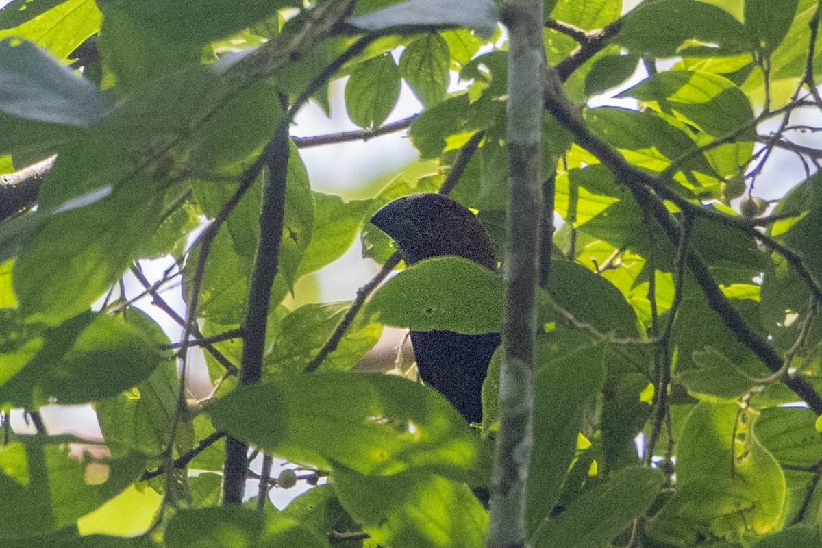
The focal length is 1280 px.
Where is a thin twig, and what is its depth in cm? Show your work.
Location: (259, 303)
Edge pixels: (229, 503), (285, 126)
Span in the image = √((285 - 229)² + (503 - 126)²) = 381 px
Physical span ≈ 16.0 cm
Depth = focal length × physical span / span in the image = 1280 × 16.0 / 381 = 53.8 cm
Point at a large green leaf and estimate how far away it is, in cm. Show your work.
Location: (350, 422)
Edge pixels: (209, 407), (473, 440)
Span in the image = √((473 - 209)² + (440 - 407)²) = 266 px
Physical span ≈ 8.6 cm
Depth = focal length × physical span / span in the image = 1280 × 8.6 / 266 = 41.4 cm
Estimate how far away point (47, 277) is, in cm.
41.1
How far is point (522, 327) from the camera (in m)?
0.403
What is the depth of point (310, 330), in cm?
59.8
